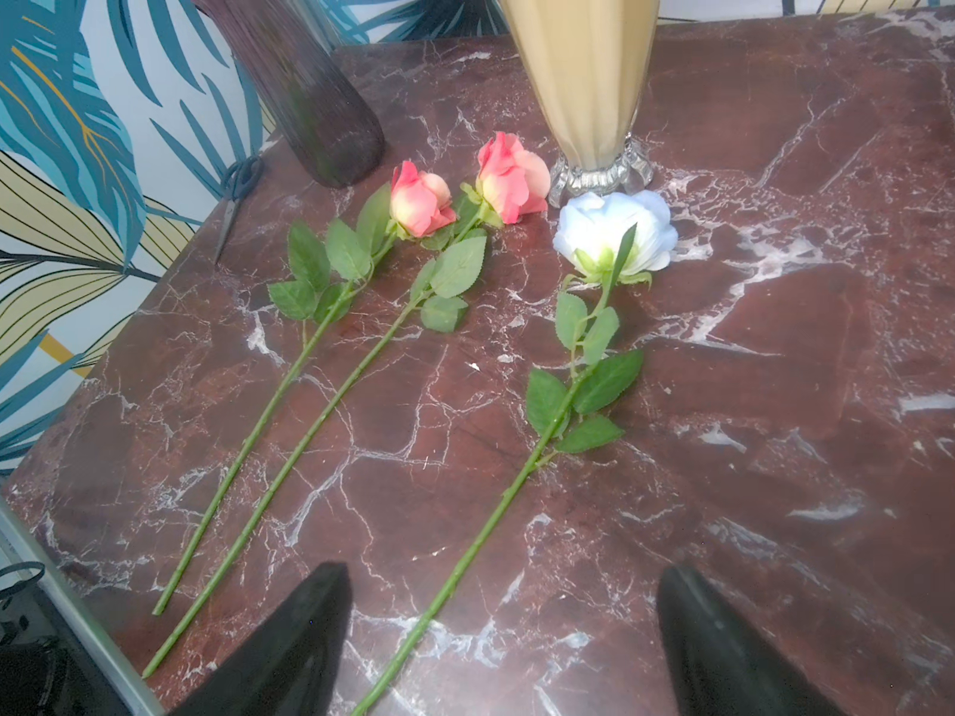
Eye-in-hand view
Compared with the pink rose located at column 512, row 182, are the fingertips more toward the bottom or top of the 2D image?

Bottom.

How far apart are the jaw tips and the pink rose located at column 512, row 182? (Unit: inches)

About 12.3 in.

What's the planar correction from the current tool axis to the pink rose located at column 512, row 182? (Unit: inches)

Right 0.3 in, then up 2.2 in.

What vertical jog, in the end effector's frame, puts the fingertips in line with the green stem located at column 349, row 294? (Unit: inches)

Down 1.4 in.

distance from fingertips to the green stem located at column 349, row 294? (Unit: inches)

About 13.2 in.

